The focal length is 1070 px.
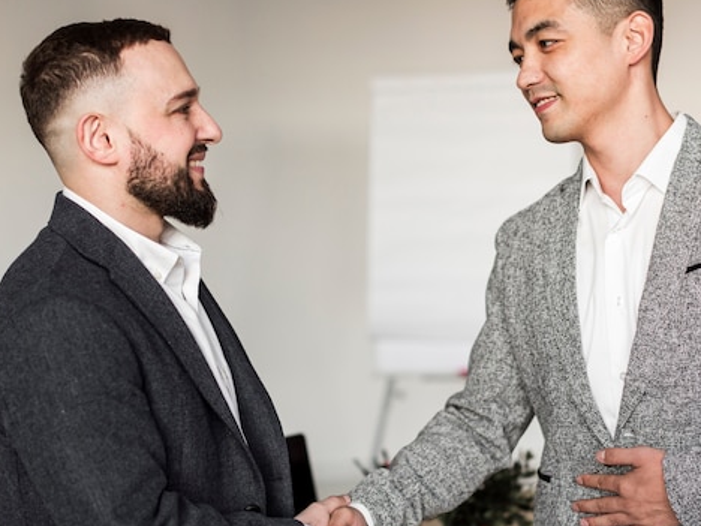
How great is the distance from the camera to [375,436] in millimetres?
5351

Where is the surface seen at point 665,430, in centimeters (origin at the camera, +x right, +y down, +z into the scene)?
(53, 28, 178)

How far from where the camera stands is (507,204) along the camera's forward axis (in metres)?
4.48

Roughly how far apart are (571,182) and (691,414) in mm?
552

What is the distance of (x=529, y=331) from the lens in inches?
80.3

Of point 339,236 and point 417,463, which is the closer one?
point 417,463

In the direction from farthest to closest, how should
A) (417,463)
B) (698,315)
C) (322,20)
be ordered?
(322,20)
(417,463)
(698,315)

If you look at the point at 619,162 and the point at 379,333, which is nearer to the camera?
the point at 619,162

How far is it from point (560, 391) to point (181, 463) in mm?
699

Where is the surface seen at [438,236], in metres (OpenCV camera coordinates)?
(0.37, -0.11, 4.48)

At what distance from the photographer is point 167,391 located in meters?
1.63

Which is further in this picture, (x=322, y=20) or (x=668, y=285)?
(x=322, y=20)

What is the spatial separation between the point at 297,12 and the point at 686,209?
3640 mm

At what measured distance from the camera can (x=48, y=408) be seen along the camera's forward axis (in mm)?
1497

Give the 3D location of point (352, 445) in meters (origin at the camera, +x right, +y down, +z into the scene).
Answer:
(0.01, 0.92, 5.34)

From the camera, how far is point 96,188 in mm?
1806

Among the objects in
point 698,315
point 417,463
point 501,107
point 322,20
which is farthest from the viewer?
point 322,20

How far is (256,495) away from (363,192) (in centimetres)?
358

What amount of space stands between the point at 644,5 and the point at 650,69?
121 millimetres

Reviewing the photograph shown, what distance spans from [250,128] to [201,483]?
143 inches

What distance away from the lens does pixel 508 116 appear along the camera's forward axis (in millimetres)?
4418

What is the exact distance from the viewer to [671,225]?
1.84m

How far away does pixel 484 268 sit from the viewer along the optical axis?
4.49m
